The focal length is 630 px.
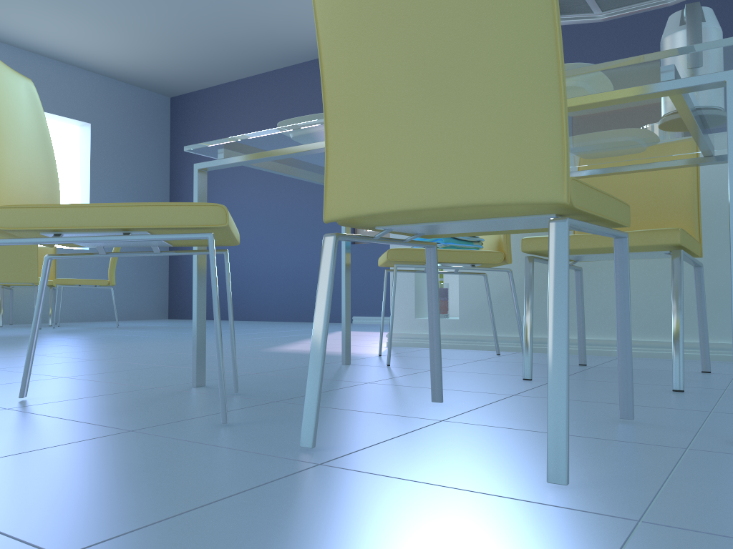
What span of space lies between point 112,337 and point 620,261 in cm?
317

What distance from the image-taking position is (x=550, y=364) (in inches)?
29.3

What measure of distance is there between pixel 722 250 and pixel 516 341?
0.81 metres

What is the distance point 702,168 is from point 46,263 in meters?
2.09

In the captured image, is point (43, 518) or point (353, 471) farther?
point (353, 471)

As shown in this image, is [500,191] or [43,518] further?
[500,191]

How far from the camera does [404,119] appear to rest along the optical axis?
0.87m

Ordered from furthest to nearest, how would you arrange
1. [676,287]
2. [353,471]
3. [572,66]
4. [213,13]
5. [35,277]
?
[213,13], [35,277], [676,287], [572,66], [353,471]

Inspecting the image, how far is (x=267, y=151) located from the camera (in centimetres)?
144

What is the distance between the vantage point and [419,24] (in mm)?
835

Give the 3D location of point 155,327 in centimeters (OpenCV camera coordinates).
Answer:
(-167, 42, 503)

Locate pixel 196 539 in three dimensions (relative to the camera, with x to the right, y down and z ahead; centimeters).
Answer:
(-15, 24, 57)

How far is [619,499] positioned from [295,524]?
0.35m

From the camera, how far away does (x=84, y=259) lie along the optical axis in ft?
20.5

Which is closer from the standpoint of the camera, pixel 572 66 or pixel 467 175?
pixel 467 175

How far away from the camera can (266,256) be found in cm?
629

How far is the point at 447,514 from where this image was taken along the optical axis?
63 centimetres

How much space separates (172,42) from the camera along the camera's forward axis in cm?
563

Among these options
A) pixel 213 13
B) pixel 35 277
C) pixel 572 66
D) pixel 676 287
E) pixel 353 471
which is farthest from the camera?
pixel 213 13

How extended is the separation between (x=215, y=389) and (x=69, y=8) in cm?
464

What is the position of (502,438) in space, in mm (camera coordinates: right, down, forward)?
(210, 252, 975)

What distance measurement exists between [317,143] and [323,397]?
55cm

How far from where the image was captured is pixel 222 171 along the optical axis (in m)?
6.67
